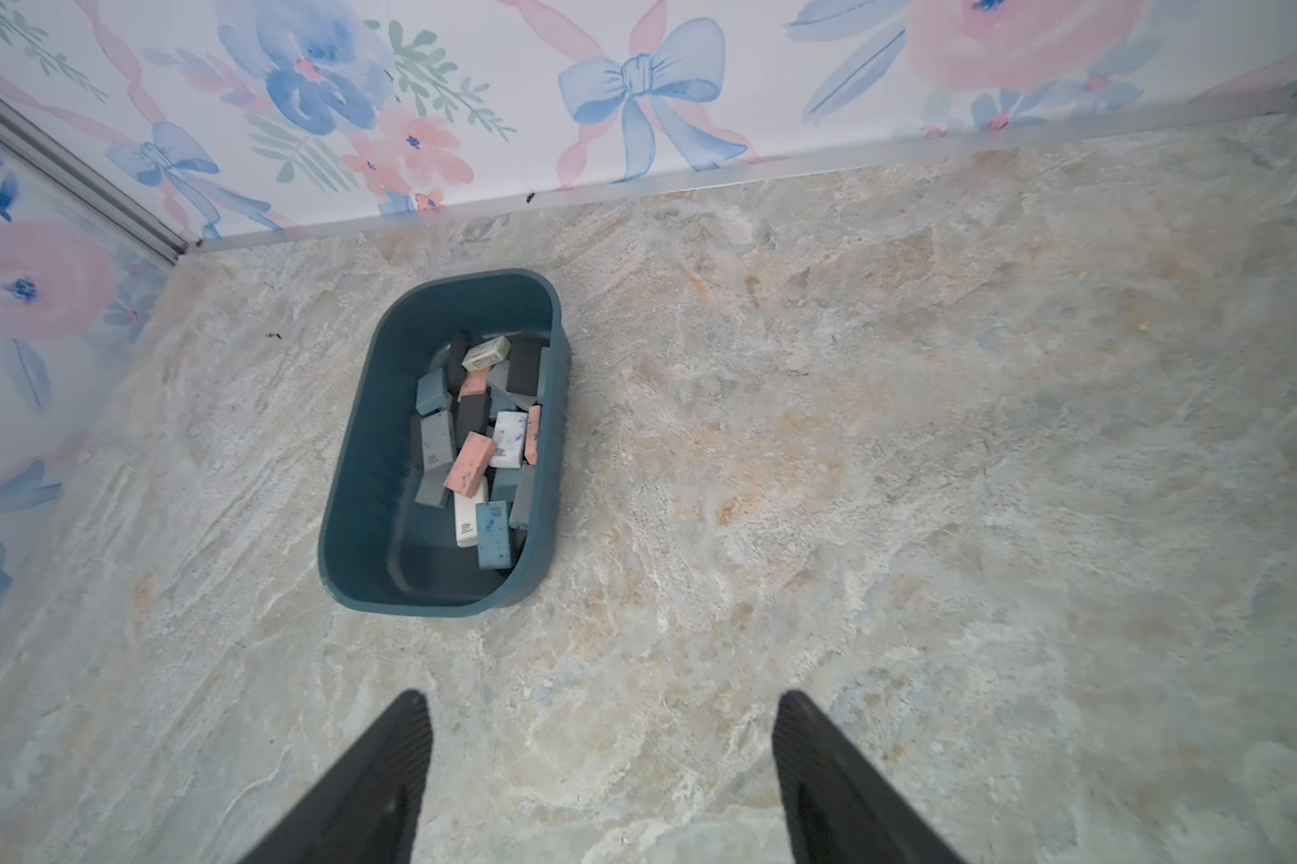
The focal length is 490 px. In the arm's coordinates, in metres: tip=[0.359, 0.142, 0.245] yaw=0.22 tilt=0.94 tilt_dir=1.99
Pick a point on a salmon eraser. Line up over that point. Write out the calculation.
Salmon eraser: at (470, 460)
Spot straight below the gripper: (711, 702)
Error right in the picture ≈ -0.162 m
Error up in the picture ≈ 0.151 m
Picture right, in the arm's axes = (cos(yaw), sin(yaw)) = (cos(0.22), sin(0.22)) = (0.976, 0.218)
Picture up, in the arm's axes = (-sin(yaw), cos(yaw)) = (-0.218, 0.976)
Move = error right × picture right + error up × picture up = -0.162 × (0.976, 0.218) + 0.151 × (-0.218, 0.976) = (-0.191, 0.112) m
New position = tip + move = (0.359, 0.142) + (-0.191, 0.112) = (0.168, 0.254) m
Distance to move = √((-0.191)² + 0.112²) = 0.221 m
Already lined up (within 0.02 m)? 0.221 ≥ 0.02, so no
